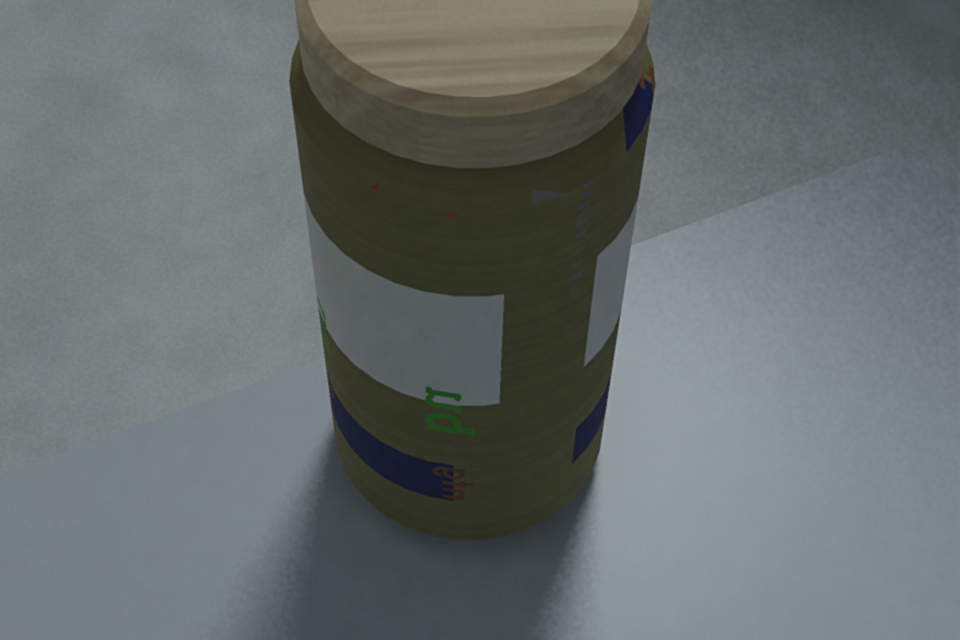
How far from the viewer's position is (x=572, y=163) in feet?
0.741

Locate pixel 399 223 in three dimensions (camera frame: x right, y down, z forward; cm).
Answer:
(-1.3, -1.5, 23.0)

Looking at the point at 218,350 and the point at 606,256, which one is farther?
the point at 218,350

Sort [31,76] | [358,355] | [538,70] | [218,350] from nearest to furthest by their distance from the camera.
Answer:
[538,70] < [358,355] < [218,350] < [31,76]

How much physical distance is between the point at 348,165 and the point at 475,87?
0.027 meters

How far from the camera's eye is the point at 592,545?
0.317 meters

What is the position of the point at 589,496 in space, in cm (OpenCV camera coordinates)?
(2.4, 3.9, 32.4)

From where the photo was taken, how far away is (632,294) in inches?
14.08

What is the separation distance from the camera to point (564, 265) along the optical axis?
0.241 m

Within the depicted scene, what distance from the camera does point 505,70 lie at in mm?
213

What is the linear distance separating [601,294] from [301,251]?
0.413ft

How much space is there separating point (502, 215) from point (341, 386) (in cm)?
7.5

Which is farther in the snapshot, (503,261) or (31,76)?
(31,76)

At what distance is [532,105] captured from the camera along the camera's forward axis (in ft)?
0.693

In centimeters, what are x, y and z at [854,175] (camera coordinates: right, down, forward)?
(9.8, -3.8, 38.2)

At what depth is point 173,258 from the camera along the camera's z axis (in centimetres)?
36.3

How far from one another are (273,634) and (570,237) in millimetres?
119

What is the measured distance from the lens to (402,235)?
0.760 feet

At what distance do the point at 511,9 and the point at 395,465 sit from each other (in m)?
0.107

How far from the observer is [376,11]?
22.0 cm

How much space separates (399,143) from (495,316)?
0.041 m

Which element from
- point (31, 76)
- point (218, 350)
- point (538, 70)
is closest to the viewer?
point (538, 70)

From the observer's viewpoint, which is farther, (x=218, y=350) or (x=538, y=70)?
(x=218, y=350)
